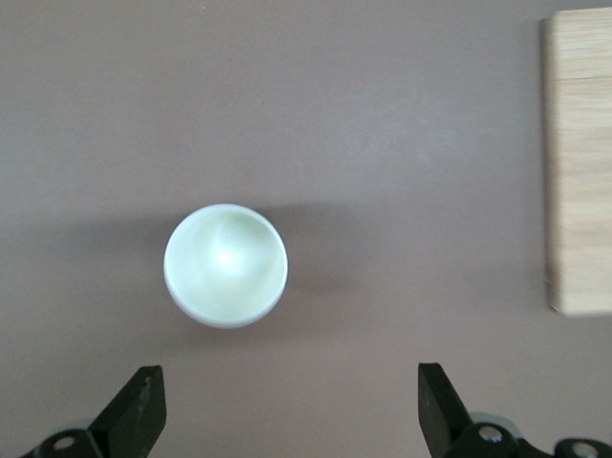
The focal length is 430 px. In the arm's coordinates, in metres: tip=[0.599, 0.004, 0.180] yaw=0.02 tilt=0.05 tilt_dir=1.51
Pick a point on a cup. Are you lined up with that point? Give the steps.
Cup: at (225, 253)
Going straight down, the gripper lands at: (303, 271)
Offset right in the image ≈ -0.059 m
Offset up in the image ≈ 0.018 m
Image right, in the arm's axes = (cos(yaw), sin(yaw)) = (cos(0.02), sin(0.02)) = (1.000, 0.020)
Image up, in the arm's axes = (-sin(yaw), cos(yaw)) = (-0.020, 1.000)
Move = offset right × image right + offset up × image up = -0.059 × (1.000, 0.020) + 0.018 × (-0.020, 1.000) = (-0.059, 0.017) m
New position = tip + move = (0.599, 0.004) + (-0.059, 0.017) = (0.540, 0.021) m
Distance to move = √((-0.059)² + 0.017²) = 0.061 m
Lined up (within 0.02 m)? 0.061 ≥ 0.02, so no
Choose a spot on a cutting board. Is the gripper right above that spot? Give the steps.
Cutting board: at (602, 50)
Going straight down, the gripper lands at: (303, 271)
Offset right in the image ≈ 0.233 m
Offset up in the image ≈ 0.169 m
Image right, in the arm's axes = (cos(yaw), sin(yaw)) = (cos(0.02), sin(0.02)) = (1.000, 0.020)
Image up, in the arm's axes = (-sin(yaw), cos(yaw)) = (-0.020, 1.000)
Move = offset right × image right + offset up × image up = 0.233 × (1.000, 0.020) + 0.169 × (-0.020, 1.000) = (0.230, 0.174) m
New position = tip + move = (0.599, 0.004) + (0.230, 0.174) = (0.829, 0.178) m
Distance to move = √(0.230² + 0.174²) = 0.288 m
Lined up (within 0.02 m)? 0.288 ≥ 0.02, so no
